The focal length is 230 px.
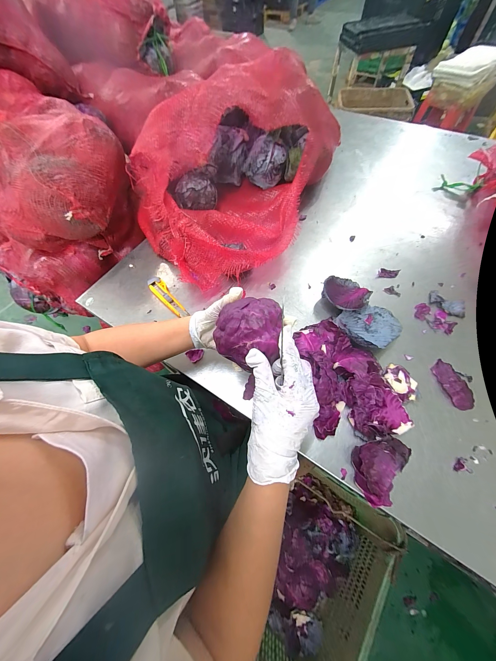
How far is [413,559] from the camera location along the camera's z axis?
884 mm

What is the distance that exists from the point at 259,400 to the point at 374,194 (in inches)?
31.04

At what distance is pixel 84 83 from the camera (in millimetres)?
845

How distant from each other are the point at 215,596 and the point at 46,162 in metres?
0.80

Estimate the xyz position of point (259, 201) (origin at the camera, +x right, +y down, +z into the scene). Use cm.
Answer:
(3.6, -41.3, 72.9)

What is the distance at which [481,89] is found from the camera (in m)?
1.47

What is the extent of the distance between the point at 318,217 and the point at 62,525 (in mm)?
794

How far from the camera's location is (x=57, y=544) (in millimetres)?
149

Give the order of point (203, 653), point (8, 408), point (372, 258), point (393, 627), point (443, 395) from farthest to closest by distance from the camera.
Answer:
point (393, 627), point (372, 258), point (443, 395), point (203, 653), point (8, 408)

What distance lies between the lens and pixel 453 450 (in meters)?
0.40

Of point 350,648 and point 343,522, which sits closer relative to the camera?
point 350,648

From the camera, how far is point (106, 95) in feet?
2.77

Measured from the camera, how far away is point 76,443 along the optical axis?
0.616ft

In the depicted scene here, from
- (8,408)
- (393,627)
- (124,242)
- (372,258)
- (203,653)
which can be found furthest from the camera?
(393,627)

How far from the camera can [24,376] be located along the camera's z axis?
0.682 ft

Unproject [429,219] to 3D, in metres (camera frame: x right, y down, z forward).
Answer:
(0.541, -0.331, 0.682)

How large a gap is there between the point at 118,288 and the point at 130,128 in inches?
25.58

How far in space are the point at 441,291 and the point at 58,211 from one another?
890mm

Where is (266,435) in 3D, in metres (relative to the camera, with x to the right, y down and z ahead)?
(0.020, 0.115, 0.253)

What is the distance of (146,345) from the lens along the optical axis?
389 millimetres

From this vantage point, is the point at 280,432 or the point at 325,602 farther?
the point at 325,602

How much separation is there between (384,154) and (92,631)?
1187 millimetres
